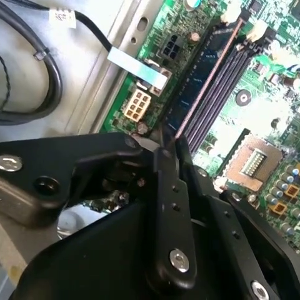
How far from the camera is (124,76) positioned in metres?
0.16

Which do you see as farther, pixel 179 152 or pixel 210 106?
pixel 210 106

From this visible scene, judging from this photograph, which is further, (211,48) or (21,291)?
(211,48)

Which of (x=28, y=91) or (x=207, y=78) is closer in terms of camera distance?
(x=207, y=78)

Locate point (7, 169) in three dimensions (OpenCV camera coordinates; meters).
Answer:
(-0.038, 0.005, 0.067)

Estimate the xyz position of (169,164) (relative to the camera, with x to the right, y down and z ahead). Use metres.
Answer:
(0.009, 0.007, 0.116)

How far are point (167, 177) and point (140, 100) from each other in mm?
68

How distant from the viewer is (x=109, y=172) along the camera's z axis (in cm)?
10.4

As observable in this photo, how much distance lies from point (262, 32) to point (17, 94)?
0.526 ft

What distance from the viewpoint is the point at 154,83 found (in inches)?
5.55

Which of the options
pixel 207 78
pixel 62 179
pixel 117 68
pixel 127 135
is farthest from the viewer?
pixel 117 68

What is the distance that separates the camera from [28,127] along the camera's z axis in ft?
0.57

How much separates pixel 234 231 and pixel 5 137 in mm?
161

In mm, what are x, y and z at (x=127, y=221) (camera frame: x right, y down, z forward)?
(-7, 23, 79)

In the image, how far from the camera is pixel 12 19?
5.39 inches

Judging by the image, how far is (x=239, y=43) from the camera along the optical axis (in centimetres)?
15.5

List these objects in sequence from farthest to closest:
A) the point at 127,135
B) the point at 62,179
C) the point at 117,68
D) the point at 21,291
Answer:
1. the point at 117,68
2. the point at 127,135
3. the point at 62,179
4. the point at 21,291

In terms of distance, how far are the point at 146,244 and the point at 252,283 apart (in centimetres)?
3.0

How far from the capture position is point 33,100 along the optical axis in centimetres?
16.9

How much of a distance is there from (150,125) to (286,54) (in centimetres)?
10.9

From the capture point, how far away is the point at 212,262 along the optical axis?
75 mm

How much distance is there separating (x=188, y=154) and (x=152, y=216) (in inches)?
2.44

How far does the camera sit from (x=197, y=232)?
8.6 cm
